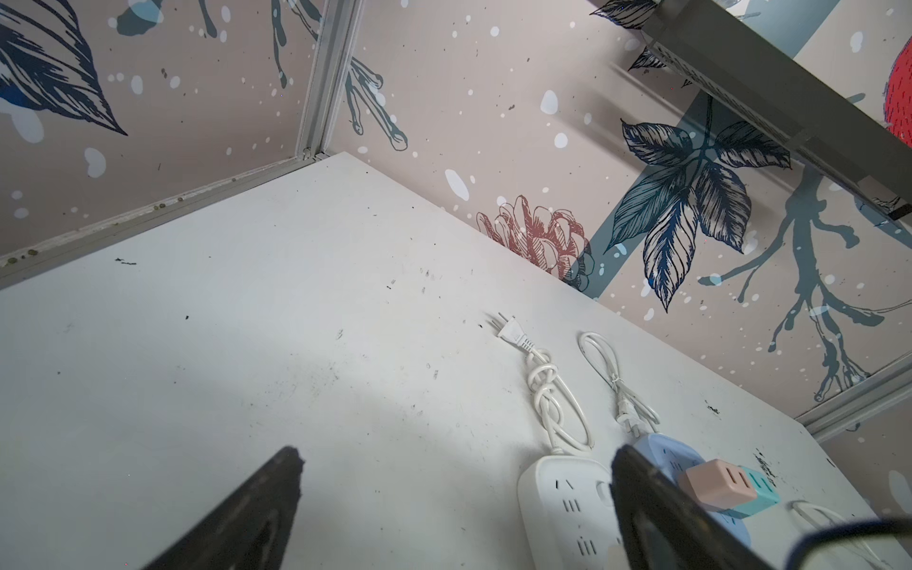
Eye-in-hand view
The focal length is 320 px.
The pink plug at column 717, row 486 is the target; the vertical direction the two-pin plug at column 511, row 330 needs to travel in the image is down.
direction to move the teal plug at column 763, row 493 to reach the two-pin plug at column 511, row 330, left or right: left
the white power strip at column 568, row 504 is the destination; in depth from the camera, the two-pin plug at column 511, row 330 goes closer
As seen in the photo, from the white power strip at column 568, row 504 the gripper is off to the left.
